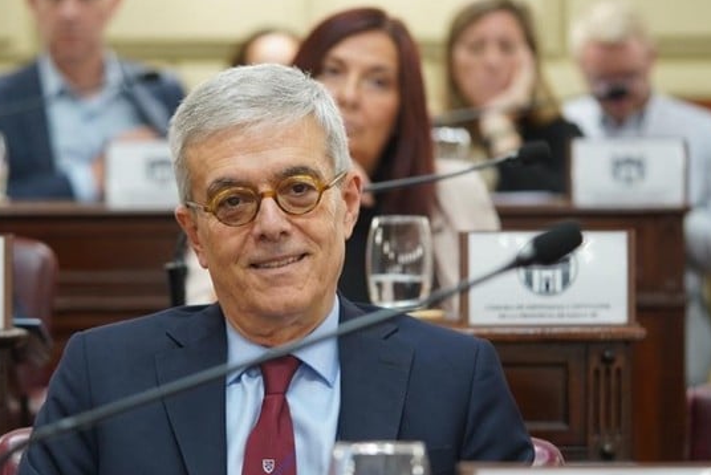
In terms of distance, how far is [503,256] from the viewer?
701 cm

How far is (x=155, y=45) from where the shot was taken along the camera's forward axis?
1490cm

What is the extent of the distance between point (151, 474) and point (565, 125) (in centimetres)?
673

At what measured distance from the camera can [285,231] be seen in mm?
5032

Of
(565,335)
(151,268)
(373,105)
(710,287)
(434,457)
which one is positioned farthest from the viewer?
(710,287)

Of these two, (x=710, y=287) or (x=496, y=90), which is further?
(x=710, y=287)

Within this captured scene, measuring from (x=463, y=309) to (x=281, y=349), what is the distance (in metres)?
2.99

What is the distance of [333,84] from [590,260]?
1.68 m

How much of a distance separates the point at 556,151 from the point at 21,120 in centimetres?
176

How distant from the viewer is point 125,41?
14.9m

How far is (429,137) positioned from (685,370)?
4.91 feet

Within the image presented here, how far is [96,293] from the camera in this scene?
10.4 metres

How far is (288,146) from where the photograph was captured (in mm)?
5011

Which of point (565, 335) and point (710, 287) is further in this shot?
point (710, 287)

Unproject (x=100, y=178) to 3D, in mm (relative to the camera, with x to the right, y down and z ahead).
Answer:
(-736, -170, 11387)

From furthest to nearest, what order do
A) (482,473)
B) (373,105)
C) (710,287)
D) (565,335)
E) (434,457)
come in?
1. (710,287)
2. (373,105)
3. (565,335)
4. (434,457)
5. (482,473)

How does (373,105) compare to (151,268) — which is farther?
(151,268)

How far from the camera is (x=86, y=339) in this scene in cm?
521

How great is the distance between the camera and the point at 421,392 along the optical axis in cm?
506

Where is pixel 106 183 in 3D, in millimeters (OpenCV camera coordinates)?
(-660, -143, 10476)

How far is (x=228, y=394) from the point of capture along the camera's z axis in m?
5.04

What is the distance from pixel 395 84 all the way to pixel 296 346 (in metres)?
4.51

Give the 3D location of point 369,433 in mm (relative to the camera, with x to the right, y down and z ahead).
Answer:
(18, 246, 4972)
